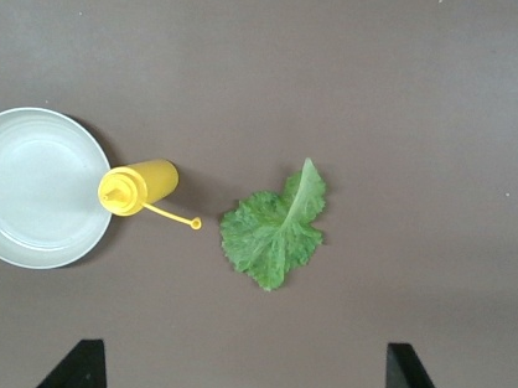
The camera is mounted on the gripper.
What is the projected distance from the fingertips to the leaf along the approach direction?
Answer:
~0.423 metres.
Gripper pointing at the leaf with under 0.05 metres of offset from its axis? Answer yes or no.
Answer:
No.
